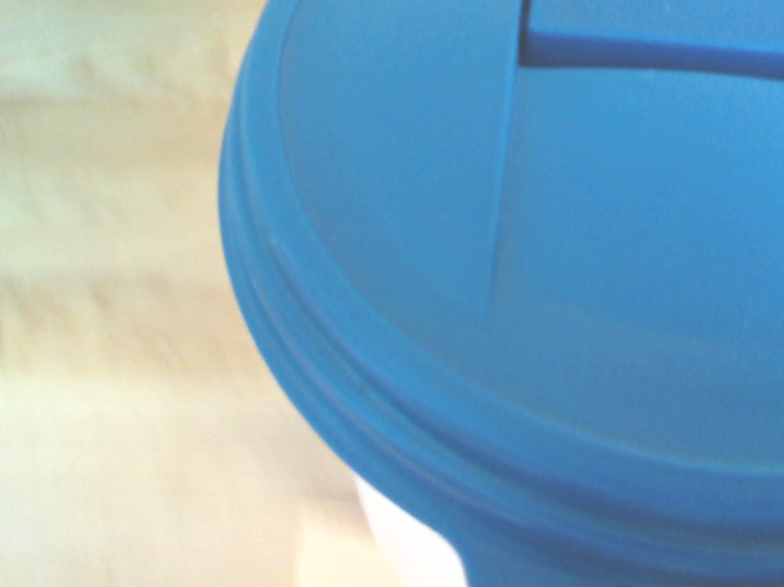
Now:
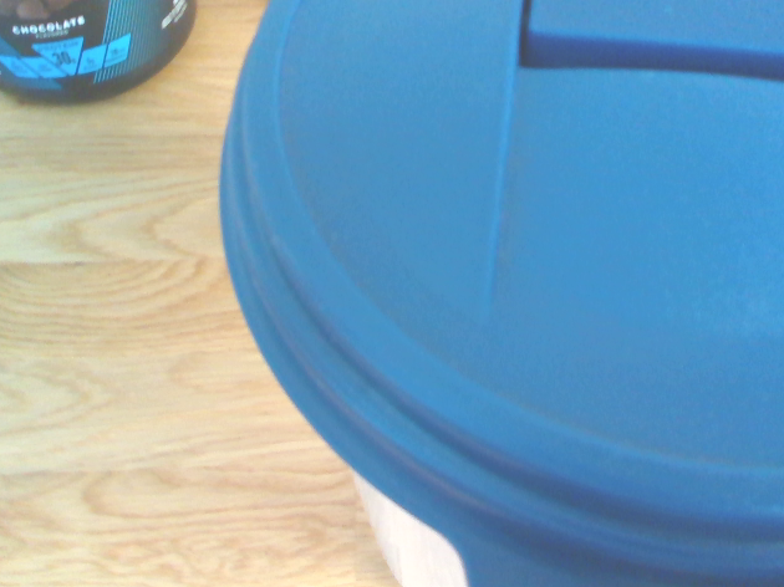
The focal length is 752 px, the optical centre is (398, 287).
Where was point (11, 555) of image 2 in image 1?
[30, 347]
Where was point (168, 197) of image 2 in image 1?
[162, 52]
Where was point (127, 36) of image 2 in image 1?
out of view
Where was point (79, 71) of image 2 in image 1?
out of view
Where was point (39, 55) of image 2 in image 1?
out of view
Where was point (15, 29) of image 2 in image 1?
out of view
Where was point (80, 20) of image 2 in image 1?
out of view
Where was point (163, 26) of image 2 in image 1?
out of view
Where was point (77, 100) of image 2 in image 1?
out of view
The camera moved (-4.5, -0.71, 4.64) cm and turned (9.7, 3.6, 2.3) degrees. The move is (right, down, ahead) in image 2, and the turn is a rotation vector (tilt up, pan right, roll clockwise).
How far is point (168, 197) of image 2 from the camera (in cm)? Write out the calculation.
Same point in image 1: (162, 52)
Lens distortion: small
Corrected for the turn = (162, 52) rotated by (-9.7, -3.6, -2.3) degrees = (112, 193)
Parallax in x = 112 - 168 = -56 px
Pixels from centre = 112 - 398 = -286 px
Depth = (focal length · move right - pixels from centre · move ahead) / parallax = (752 · (-4.5) - (-286) · 4.64) / (-56) = (-3384 - (-1327.04)) / (-56) = -2056.96 / (-56) = 36.7 cm
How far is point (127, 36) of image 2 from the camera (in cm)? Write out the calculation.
Same point in image 1: out of view, so can't triangulate
Depth ≈ 38.4 cm
